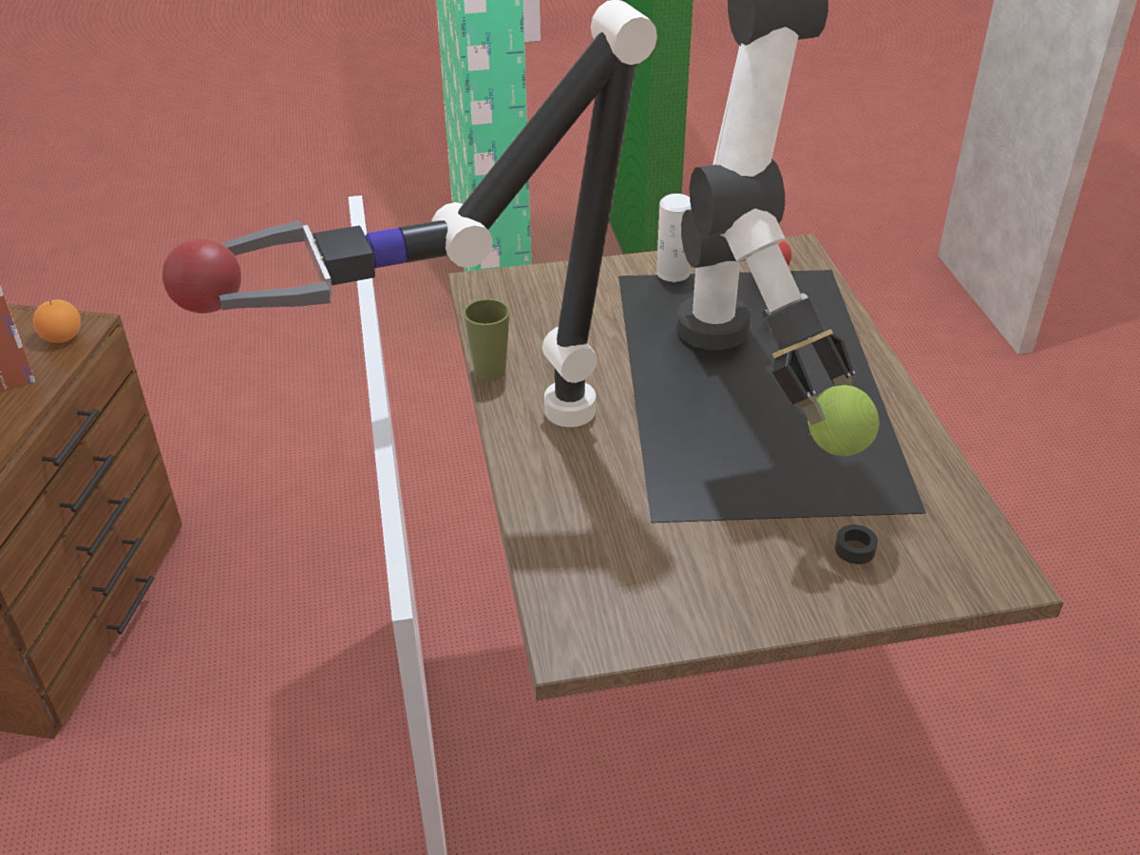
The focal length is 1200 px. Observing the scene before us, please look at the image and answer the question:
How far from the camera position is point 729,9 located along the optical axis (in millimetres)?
1412

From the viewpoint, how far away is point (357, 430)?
2.884 m

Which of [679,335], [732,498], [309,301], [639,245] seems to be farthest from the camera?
[639,245]

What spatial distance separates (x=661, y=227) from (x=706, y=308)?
0.183 metres

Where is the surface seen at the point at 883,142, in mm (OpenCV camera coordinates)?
(1051, -955, 4026)

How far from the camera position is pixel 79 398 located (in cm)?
215.3

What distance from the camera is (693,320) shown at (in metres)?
1.768

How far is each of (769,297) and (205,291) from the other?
64.0 centimetres

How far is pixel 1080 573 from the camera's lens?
2.509 metres

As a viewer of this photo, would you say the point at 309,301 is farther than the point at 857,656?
No

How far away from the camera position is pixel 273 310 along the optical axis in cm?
328.4

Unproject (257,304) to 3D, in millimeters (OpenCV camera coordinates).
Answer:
(-331, -131, 1273)

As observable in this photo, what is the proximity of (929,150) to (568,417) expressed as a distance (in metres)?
2.796

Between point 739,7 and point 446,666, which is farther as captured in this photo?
point 446,666

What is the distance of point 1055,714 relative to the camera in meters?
2.234

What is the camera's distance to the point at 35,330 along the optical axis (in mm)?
2186

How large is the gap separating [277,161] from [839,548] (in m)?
3.006
